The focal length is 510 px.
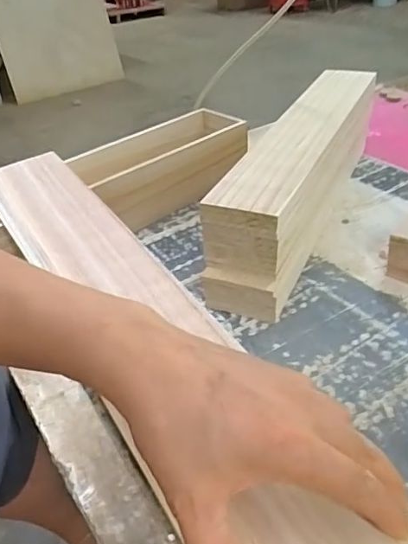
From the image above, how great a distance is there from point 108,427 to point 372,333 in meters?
0.32

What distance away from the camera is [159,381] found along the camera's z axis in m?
0.26

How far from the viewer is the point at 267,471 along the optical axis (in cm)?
25.0

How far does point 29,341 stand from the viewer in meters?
0.27

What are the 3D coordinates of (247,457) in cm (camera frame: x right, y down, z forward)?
(2.2, 9.4, 25.0)

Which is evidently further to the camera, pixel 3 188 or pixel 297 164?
pixel 297 164

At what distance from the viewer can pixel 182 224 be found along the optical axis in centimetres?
82.0

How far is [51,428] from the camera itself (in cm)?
51.8

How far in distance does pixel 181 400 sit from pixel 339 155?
591 mm

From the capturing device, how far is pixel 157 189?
0.82m

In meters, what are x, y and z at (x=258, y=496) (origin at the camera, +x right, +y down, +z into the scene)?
(0.032, 0.131, 0.290)

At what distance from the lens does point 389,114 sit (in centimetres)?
113.8

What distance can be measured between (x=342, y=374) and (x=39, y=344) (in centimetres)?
37.3

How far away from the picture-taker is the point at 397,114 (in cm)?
113.4

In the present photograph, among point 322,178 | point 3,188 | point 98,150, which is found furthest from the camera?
point 98,150

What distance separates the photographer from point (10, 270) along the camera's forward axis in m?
0.29

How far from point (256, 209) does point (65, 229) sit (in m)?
0.21

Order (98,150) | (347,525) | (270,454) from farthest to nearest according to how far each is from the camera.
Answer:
(98,150) → (347,525) → (270,454)

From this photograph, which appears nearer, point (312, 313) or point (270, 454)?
point (270, 454)

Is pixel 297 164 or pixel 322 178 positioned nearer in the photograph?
pixel 297 164

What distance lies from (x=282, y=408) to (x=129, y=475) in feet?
0.86

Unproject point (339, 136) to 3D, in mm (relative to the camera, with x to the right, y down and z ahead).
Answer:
(195, -194, 734)

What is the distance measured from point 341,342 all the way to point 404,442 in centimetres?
14.0
